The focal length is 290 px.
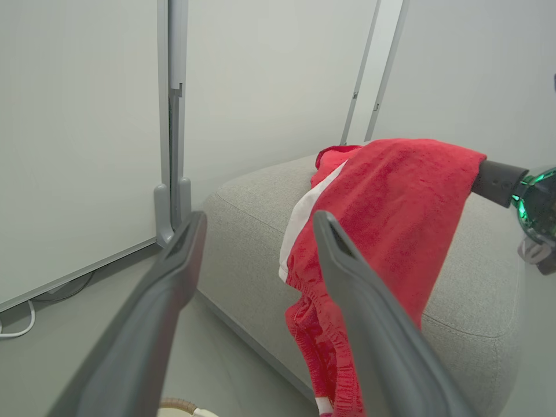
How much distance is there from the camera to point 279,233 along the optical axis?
0.460 m

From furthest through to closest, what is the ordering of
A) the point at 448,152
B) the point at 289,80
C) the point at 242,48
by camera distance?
the point at 289,80 > the point at 242,48 > the point at 448,152

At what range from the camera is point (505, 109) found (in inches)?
41.66

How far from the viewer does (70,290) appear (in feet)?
2.295

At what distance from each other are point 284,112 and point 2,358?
102.4 centimetres

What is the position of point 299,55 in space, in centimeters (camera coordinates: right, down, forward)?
(7.6, -54.1, 98.0)

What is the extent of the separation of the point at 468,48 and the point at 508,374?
1.194 metres

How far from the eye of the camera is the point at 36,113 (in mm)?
479

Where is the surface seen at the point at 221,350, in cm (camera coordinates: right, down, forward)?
(-12.5, 31.5, 63.3)

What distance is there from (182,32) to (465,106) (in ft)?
3.623

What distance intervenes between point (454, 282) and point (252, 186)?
368 mm

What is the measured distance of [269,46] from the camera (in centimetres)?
85.4

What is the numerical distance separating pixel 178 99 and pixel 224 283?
47.4 cm

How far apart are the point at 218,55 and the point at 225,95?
111 mm

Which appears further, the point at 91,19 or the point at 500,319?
the point at 91,19

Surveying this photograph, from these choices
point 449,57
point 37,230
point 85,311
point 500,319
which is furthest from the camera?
point 449,57

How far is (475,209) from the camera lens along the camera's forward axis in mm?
583

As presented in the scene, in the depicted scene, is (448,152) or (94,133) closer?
(448,152)

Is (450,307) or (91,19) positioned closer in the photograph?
(450,307)

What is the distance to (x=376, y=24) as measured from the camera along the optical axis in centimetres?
124.4

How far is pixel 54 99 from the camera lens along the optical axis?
493mm

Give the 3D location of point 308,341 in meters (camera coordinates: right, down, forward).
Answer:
(0.030, 0.128, 0.275)

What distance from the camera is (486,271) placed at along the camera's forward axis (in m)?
0.409
